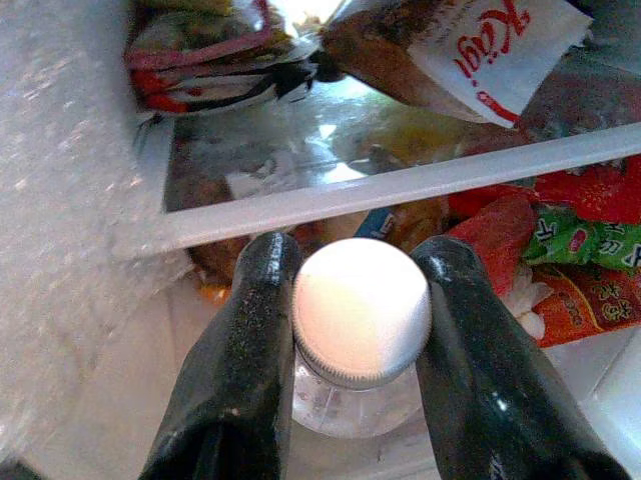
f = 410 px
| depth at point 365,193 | 30 cm |
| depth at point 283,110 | 47 cm |
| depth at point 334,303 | 8 cm |
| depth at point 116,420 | 24 cm |
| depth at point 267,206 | 29 cm |
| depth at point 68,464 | 20 cm |
